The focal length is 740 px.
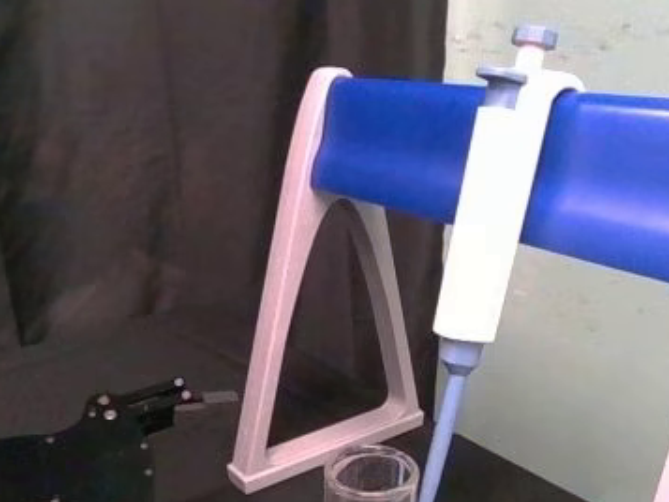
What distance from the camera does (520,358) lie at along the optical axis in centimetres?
91.7

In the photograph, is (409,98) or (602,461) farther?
(602,461)

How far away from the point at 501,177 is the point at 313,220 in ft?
0.604

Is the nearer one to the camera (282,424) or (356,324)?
(282,424)

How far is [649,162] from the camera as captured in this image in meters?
0.302

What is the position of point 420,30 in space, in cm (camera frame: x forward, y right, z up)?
(82.3, 9.2, 23.6)

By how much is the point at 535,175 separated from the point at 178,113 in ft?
1.690

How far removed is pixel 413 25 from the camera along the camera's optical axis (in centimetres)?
81.9

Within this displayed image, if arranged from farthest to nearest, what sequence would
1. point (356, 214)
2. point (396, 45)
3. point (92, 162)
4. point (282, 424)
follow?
1. point (396, 45)
2. point (92, 162)
3. point (282, 424)
4. point (356, 214)

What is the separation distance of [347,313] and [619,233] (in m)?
0.664

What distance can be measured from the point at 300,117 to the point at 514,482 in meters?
0.296

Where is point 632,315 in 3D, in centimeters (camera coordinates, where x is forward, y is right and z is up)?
(78.3, 31.2, -6.9)

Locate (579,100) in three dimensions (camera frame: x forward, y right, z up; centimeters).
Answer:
(32.9, 10.6, 6.5)

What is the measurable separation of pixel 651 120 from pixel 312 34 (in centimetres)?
55.7

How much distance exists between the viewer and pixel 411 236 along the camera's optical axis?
36.61 inches

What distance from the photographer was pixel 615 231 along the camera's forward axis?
1.021ft

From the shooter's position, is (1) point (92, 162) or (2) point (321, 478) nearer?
(2) point (321, 478)

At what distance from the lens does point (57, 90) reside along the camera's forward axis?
0.703 m

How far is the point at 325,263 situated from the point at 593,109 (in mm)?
624

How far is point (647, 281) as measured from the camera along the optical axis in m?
0.761

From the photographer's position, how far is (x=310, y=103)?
0.471m

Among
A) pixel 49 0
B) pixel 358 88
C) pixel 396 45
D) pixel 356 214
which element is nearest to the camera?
pixel 358 88

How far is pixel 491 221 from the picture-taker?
0.324 metres
